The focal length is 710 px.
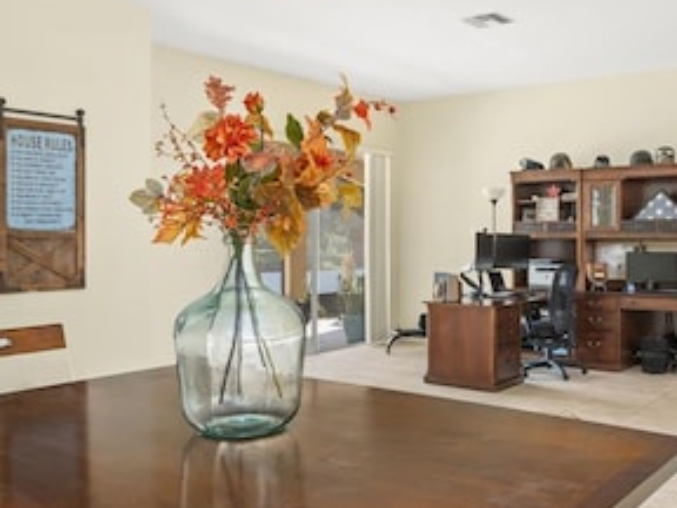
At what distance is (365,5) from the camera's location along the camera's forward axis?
5.00 m

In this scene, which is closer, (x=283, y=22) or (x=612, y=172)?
(x=283, y=22)

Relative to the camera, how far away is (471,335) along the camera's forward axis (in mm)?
5863

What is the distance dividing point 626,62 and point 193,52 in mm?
3994

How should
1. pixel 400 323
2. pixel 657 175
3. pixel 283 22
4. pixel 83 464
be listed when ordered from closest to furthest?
pixel 83 464 < pixel 283 22 < pixel 657 175 < pixel 400 323

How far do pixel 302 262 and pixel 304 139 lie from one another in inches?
247

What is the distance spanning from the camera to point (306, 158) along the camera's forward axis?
4.82 ft

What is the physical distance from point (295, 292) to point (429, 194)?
2.11m

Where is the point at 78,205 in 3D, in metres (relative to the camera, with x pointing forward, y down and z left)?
(4.00, -0.26, 1.32)

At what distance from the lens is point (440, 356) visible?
6.09 m

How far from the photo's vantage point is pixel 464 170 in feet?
27.1

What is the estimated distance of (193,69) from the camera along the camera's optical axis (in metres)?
6.65

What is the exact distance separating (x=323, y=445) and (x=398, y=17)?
4.28 meters

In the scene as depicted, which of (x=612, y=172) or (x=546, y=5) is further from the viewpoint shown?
(x=612, y=172)

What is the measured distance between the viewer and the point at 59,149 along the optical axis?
3.90m

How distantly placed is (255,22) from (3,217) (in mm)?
2590

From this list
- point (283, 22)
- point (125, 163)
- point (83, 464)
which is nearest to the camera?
point (83, 464)

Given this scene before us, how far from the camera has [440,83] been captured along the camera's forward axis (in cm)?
763

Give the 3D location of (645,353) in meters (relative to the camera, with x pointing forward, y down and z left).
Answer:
(6.32, 0.94, -2.88)

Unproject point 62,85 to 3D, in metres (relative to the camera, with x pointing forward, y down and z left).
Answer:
(3.89, -0.86, 1.37)

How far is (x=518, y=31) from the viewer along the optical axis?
18.1 ft

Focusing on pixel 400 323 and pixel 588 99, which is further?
pixel 400 323

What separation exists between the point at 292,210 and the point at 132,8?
10.2 feet
